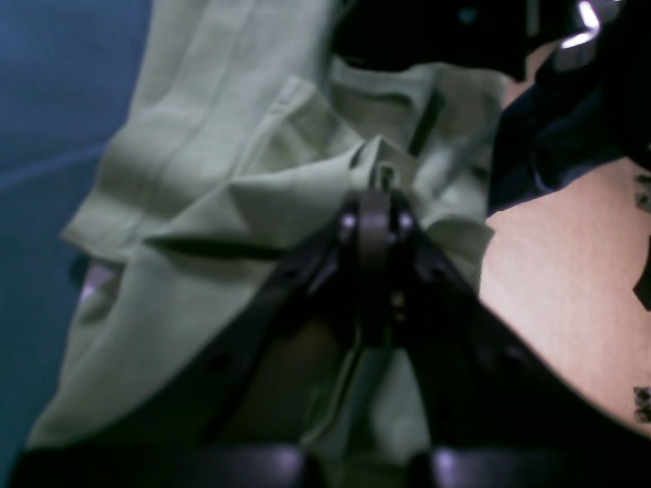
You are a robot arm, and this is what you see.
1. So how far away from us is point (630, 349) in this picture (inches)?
49.1
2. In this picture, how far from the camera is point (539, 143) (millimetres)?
759
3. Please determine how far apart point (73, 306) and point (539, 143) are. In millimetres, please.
865
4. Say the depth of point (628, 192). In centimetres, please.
148.2
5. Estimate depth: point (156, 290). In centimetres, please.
13.5
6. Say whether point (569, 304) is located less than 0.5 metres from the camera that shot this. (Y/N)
N.
